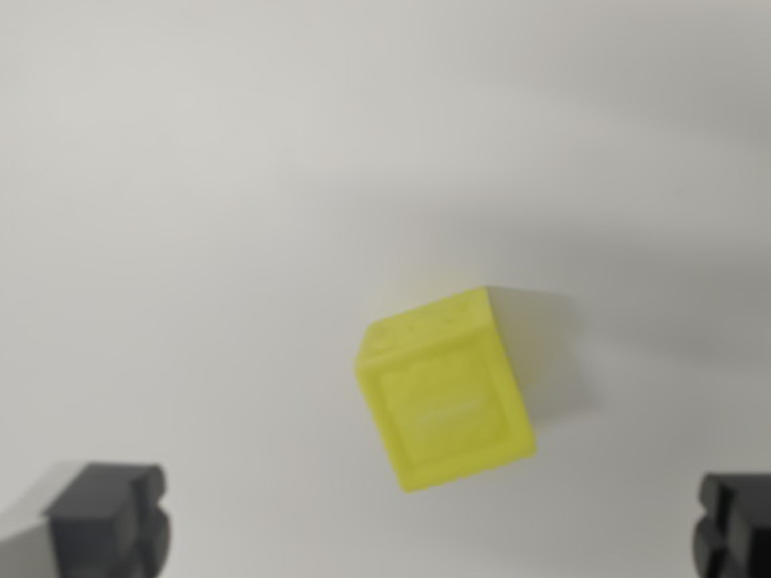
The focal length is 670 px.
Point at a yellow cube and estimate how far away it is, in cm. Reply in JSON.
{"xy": [434, 374], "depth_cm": 24.1}
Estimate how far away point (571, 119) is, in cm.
26.6
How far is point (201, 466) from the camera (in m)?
0.306
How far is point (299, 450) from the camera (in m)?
0.303
